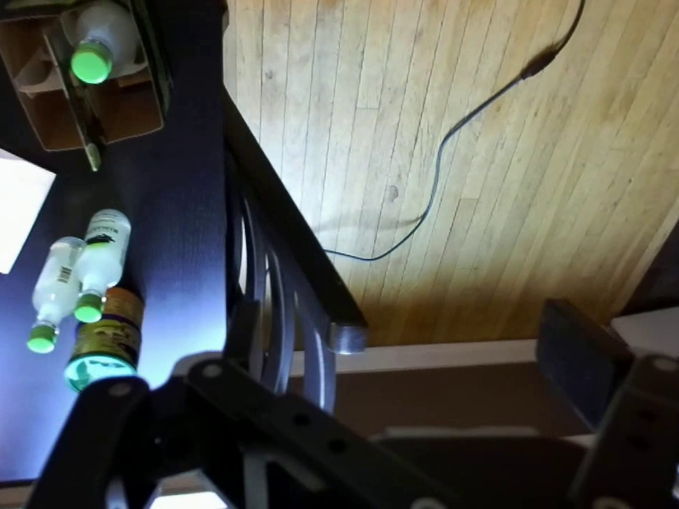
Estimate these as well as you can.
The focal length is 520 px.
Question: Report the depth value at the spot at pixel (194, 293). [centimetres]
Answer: 74.4 centimetres

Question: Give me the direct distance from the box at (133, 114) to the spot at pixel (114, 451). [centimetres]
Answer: 44.8 centimetres

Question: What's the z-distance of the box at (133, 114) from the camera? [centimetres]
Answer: 47.4 centimetres

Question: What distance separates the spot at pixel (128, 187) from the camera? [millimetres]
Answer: 618 millimetres

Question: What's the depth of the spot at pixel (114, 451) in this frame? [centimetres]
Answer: 8.7 centimetres

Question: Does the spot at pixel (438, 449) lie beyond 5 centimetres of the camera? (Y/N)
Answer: Y

